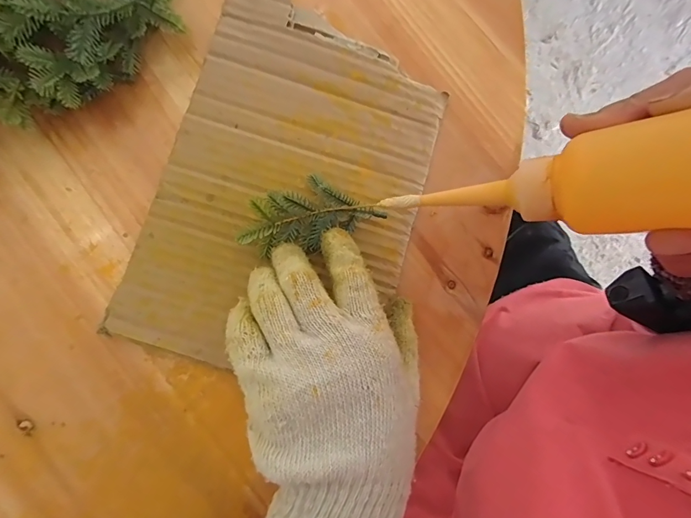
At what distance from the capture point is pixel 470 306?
0.262 metres

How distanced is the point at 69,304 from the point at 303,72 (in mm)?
216

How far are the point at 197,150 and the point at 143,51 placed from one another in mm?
88

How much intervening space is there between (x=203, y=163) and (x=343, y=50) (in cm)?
12.5

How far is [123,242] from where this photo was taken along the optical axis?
0.824 feet

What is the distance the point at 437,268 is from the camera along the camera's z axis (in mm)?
265

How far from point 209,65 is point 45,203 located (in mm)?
141

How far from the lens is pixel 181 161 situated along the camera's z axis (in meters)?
0.256

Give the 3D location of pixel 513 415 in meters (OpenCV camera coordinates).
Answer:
(0.119, 0.110, 0.273)

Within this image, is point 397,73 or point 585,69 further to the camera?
point 585,69

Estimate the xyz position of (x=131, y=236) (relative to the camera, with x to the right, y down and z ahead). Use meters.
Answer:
(-0.139, -0.015, 0.252)

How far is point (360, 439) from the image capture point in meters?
0.180

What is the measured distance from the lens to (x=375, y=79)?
0.896 feet

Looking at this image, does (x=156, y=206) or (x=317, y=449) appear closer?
(x=317, y=449)

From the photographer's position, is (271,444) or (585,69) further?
(585,69)

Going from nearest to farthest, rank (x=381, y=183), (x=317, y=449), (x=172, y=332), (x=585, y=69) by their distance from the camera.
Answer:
1. (x=317, y=449)
2. (x=172, y=332)
3. (x=381, y=183)
4. (x=585, y=69)

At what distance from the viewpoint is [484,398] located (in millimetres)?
338

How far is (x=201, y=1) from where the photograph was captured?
28.3cm

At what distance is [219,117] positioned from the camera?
0.860 ft

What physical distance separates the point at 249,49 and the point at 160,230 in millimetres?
138

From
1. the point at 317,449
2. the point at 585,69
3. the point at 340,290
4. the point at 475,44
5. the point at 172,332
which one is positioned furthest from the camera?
the point at 585,69

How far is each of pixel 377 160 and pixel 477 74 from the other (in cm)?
10.6

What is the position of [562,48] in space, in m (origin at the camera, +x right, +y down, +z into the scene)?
(0.649, -0.630, 1.157)
